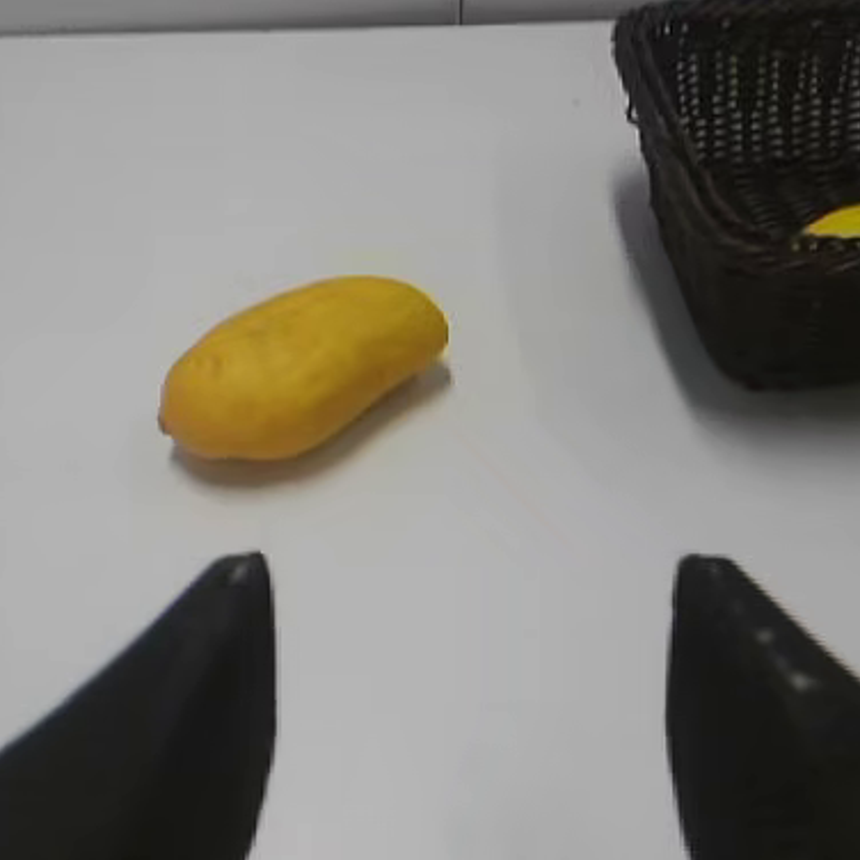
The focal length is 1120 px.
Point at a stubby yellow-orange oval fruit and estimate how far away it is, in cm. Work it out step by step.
Location: (298, 364)
Edges: (170, 434), (432, 303)
Size in the image = √((432 - 170)² + (434 - 303)²) = 293 px
Real size ≈ 11.6 cm
Depth = focal length · real size / size in the image = 1120 · 11.6 / 293 = 44.3 cm
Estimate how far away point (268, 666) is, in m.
0.12
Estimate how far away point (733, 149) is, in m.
0.59
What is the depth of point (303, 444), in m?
0.42
